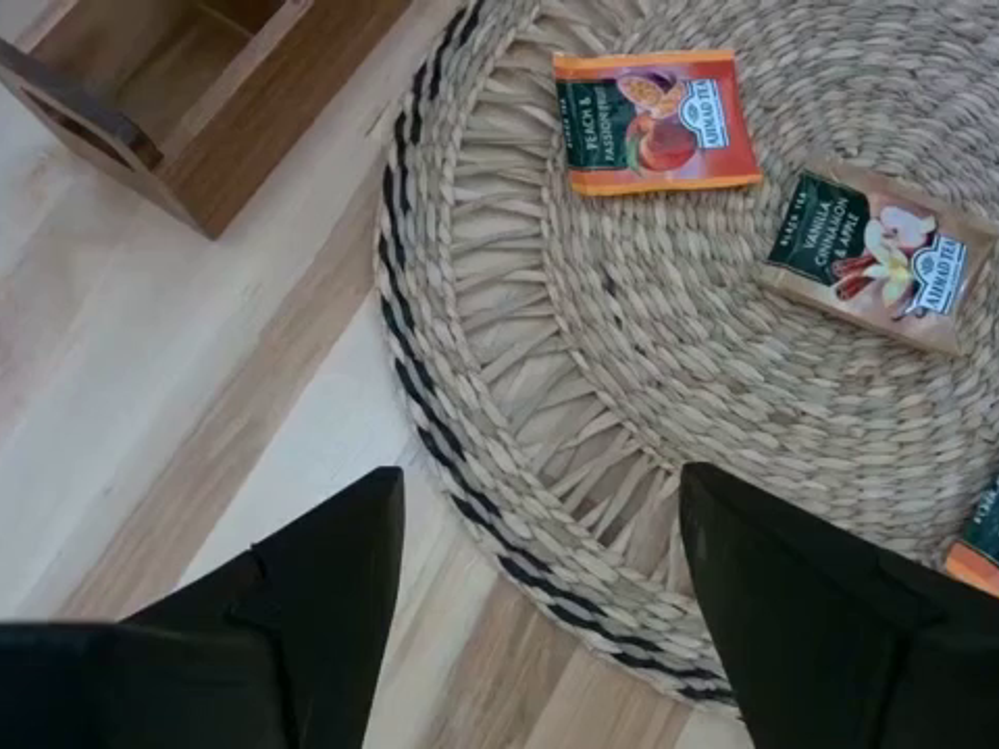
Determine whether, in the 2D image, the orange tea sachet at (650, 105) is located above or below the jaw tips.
Above.
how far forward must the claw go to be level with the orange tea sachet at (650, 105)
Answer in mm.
193 millimetres.
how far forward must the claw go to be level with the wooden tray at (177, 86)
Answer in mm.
201 millimetres.
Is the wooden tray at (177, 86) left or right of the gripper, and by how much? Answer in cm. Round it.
14 centimetres left.
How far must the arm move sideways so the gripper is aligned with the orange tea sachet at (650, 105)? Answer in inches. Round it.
2 inches right.
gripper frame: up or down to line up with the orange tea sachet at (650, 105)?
Up.
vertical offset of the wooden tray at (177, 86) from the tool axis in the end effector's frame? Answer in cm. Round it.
8 centimetres up.
